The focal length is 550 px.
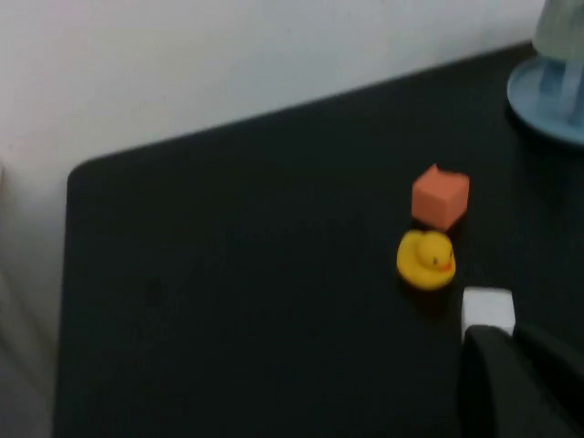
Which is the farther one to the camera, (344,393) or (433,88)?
(433,88)

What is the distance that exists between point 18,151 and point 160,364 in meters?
0.364

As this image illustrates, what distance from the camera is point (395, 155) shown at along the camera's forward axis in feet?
1.996

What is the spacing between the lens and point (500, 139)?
61.1 centimetres

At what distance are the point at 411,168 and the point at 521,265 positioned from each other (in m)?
0.164

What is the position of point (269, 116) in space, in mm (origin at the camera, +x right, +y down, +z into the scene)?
(-31, -137, 702)

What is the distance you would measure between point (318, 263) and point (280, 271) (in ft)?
0.115

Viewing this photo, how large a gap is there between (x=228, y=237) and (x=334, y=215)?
10.5cm

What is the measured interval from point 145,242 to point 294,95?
0.278 m

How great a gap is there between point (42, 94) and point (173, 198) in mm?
190

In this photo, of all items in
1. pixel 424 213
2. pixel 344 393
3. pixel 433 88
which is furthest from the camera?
pixel 433 88

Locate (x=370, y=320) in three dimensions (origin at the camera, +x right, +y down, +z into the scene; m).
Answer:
(0.061, 0.077, 0.441)

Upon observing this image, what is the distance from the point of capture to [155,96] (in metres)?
0.651

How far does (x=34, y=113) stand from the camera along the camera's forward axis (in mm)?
628

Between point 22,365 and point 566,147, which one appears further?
point 22,365

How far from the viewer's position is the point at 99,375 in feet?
1.401

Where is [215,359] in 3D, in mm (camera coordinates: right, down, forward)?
(-60, 104, 428)

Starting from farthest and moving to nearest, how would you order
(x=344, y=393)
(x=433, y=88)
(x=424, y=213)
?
(x=433, y=88) > (x=424, y=213) > (x=344, y=393)

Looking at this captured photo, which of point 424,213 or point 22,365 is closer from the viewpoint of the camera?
point 424,213

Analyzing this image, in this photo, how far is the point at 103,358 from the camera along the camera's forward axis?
0.440m

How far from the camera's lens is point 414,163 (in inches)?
23.36

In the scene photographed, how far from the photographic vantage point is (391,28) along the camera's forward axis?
67.5 cm

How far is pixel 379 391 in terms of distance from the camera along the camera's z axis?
1.287ft
